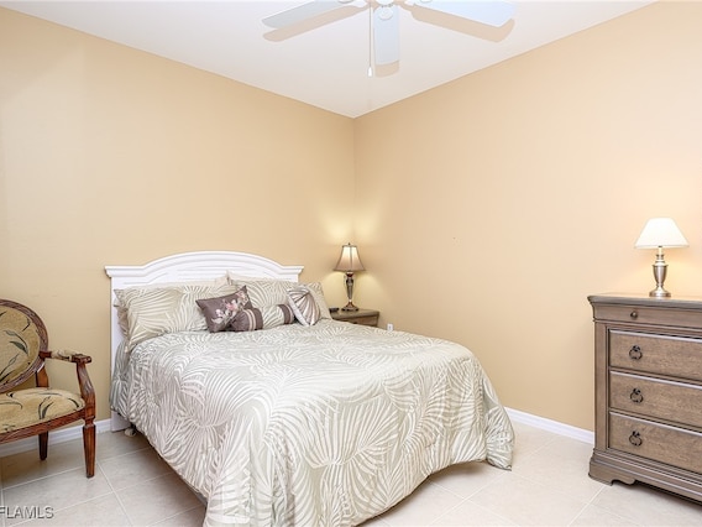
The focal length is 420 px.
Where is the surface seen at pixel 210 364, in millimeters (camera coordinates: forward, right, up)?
(2066, -680, -490)

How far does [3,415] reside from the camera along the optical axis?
2.08m

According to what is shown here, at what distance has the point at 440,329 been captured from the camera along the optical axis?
368 centimetres

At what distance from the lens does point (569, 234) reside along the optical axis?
285cm

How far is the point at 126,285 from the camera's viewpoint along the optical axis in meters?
3.09

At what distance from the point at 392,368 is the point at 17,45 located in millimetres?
3056

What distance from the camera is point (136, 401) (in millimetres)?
2541

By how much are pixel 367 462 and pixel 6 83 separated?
3.09m

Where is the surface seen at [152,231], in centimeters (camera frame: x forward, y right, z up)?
(323, -150, 24)

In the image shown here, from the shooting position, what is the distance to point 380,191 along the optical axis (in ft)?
13.9

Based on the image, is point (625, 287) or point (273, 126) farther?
point (273, 126)

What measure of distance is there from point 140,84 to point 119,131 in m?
0.41

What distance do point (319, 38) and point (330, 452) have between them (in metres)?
2.65

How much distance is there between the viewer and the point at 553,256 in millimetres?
2935

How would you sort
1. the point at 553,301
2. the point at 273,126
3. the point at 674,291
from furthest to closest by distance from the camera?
the point at 273,126, the point at 553,301, the point at 674,291

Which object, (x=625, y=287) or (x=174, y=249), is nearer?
(x=625, y=287)

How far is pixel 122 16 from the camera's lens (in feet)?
9.02

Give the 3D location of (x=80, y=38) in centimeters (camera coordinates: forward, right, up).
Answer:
(294, -185, 154)

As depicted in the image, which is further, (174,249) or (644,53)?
(174,249)

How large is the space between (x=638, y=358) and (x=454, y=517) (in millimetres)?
1242

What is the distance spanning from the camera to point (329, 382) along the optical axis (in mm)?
1806

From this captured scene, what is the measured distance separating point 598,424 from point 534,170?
5.72ft

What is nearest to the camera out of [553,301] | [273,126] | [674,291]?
[674,291]
